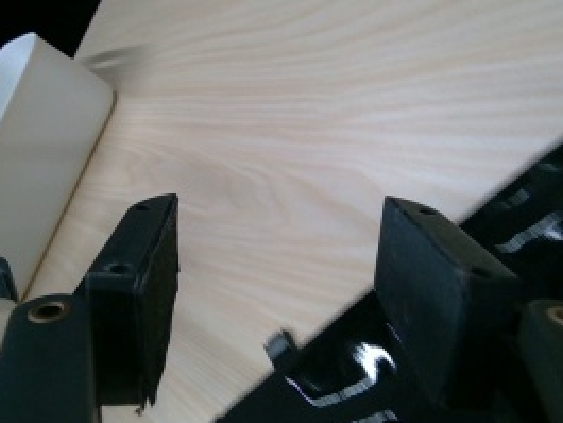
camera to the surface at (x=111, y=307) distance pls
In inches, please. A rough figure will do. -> 3 in or so.
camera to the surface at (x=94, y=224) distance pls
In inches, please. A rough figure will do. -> 16 in or so.
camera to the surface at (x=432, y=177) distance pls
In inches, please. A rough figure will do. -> 8 in or so.
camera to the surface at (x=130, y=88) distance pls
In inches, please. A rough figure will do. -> 18 in or so.
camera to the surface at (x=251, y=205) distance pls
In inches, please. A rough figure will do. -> 10 in or so.
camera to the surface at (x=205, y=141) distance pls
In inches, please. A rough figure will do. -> 13 in or so.
